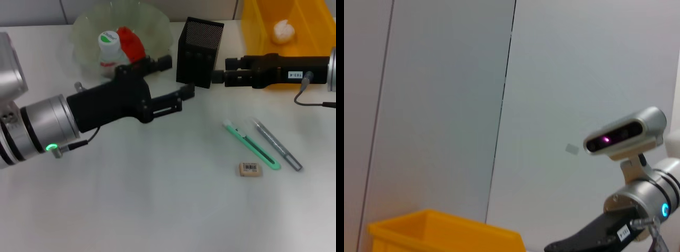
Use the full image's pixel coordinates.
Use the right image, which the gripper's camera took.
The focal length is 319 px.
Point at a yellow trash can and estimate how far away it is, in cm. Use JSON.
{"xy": [443, 231], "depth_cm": 56.6}
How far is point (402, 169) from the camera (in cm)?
53.5
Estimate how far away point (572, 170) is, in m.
0.775
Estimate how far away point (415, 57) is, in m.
0.531
